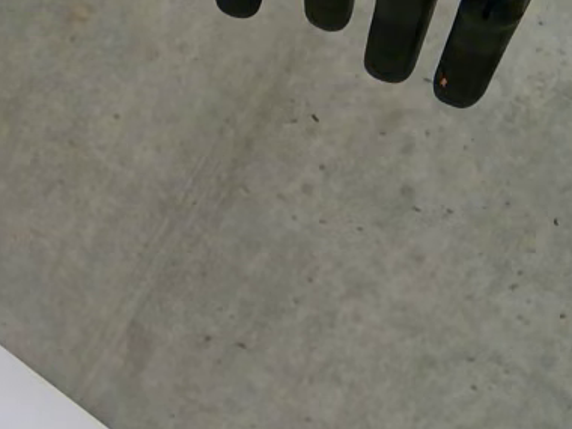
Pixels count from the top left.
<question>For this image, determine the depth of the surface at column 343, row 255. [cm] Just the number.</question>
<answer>64.7</answer>
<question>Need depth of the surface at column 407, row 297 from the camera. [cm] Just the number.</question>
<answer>63.2</answer>
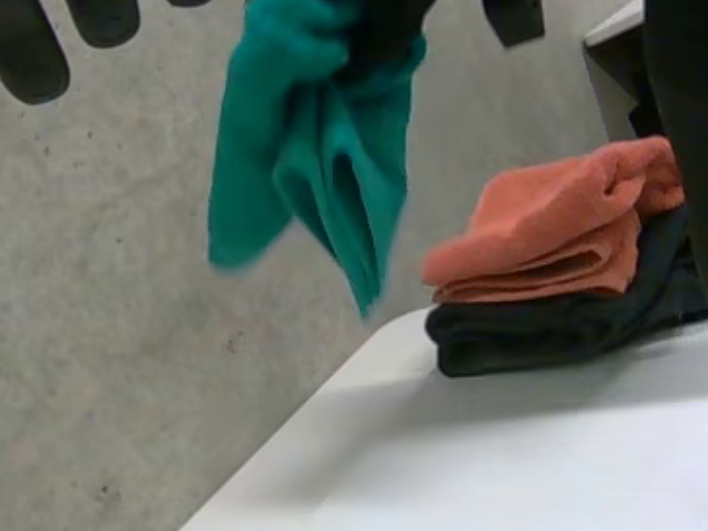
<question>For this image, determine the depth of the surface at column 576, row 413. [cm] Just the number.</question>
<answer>55.3</answer>
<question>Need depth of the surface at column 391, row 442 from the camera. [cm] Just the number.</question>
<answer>65.7</answer>
